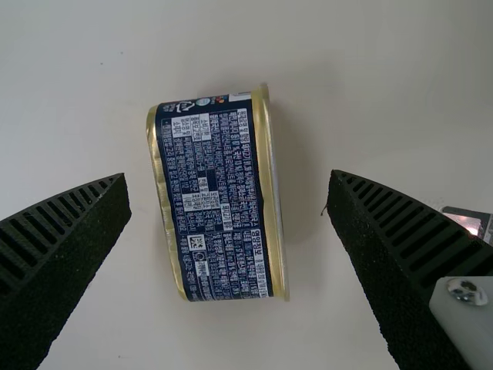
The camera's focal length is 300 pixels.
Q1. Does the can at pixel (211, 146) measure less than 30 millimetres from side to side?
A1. no

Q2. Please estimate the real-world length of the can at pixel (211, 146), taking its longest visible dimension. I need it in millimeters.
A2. 89

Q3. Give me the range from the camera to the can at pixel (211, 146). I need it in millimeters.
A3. 119

